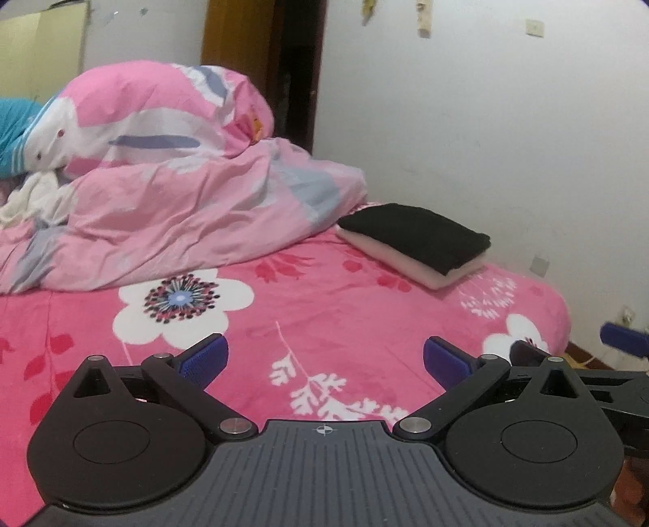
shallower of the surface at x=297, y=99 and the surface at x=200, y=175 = surface at x=200, y=175
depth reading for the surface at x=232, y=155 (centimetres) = 80.2
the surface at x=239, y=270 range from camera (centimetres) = 57.4
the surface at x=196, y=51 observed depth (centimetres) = 186.8
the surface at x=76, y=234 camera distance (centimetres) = 48.0
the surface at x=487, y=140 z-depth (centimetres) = 119.3
